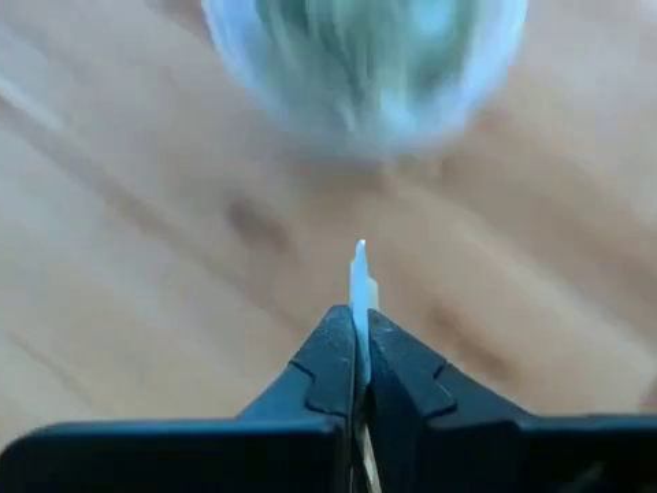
Under 40 cm from the camera, the surface at <41, 380>? Write 1 for yes and 0 for no.
1
how far between the surface at <251, 260> and the surface at <41, 380>
11.2 cm
What's the range from the camera to the surface at <556, 270>?
21.6 cm
Checking: how far is the surface at <253, 219> from my camera right now?
21.4 cm
